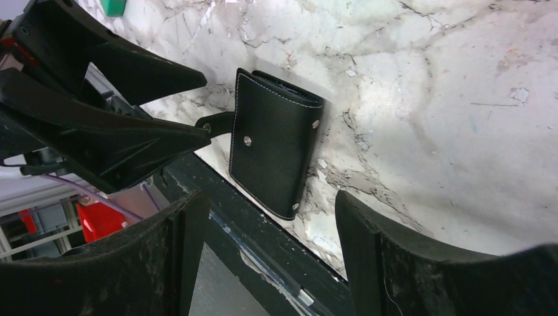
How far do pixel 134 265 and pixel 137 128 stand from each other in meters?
0.14

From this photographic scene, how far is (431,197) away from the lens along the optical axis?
15.8 centimetres

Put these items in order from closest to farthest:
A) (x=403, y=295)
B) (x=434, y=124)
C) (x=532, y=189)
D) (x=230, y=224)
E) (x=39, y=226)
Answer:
(x=403, y=295) < (x=532, y=189) < (x=434, y=124) < (x=230, y=224) < (x=39, y=226)

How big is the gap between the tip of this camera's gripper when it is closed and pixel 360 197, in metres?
0.07

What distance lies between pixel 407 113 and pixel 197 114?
0.775 ft

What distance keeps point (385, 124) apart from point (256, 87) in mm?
93

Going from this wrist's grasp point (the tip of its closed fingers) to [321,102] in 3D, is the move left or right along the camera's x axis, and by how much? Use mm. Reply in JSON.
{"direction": "right", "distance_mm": 32}

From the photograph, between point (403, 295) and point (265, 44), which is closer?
point (403, 295)

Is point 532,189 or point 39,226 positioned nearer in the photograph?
point 532,189

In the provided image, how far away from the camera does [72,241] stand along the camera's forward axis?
86.67 inches

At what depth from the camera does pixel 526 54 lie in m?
0.11

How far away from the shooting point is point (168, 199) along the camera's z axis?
46.7 cm

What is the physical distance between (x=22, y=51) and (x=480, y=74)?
9.95 inches

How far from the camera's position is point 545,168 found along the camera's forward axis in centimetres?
12.0

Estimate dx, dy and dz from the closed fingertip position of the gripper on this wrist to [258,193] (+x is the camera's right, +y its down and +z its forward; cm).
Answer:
(-1.3, 1.0, 9.6)

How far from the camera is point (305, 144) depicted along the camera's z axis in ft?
0.65

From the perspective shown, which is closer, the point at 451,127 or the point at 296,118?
the point at 451,127

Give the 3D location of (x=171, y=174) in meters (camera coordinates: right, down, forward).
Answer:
(-0.164, 0.023, 0.428)

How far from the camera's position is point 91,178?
0.19 m

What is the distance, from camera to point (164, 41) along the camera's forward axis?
13.08 inches

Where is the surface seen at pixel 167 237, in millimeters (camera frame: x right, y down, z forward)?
(-38, 26, 96)

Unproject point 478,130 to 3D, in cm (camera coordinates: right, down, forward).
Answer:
(9.3, -1.4, 13.3)

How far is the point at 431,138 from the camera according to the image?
0.15 m

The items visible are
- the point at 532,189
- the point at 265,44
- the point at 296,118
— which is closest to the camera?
the point at 532,189

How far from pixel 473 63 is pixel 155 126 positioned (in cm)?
18.7

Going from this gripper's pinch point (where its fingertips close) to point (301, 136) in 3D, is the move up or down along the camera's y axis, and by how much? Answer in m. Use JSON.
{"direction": "up", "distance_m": 0.035}

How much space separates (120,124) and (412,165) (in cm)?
18.0
